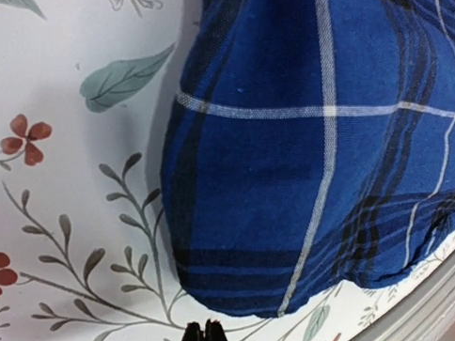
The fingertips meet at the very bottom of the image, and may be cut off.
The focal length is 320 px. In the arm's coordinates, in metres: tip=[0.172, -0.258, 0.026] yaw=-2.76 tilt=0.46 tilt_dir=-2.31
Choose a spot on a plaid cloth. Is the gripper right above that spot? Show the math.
Plaid cloth: at (336, 138)
Where the gripper would land: (177, 294)
Gap right in the image ≈ 0.035 m
Gap up in the image ≈ 0.063 m
Image right, in the arm's axes = (cos(yaw), sin(yaw)) = (cos(-2.76), sin(-2.76)) = (-0.928, -0.372)
Image up, in the arm's axes = (-sin(yaw), cos(yaw)) = (0.372, -0.928)
Move = gap right * image right + gap up * image up = 0.035 * (-0.928, -0.372) + 0.063 * (0.372, -0.928) = (-0.009, -0.071) m
New position = tip + move = (0.172, -0.258) + (-0.009, -0.071) = (0.163, -0.329) m
Length of the move = sqrt((-0.009)^2 + (-0.071)^2) = 0.072 m
Lined up (within 0.02 m)? 0.072 >= 0.02, so no
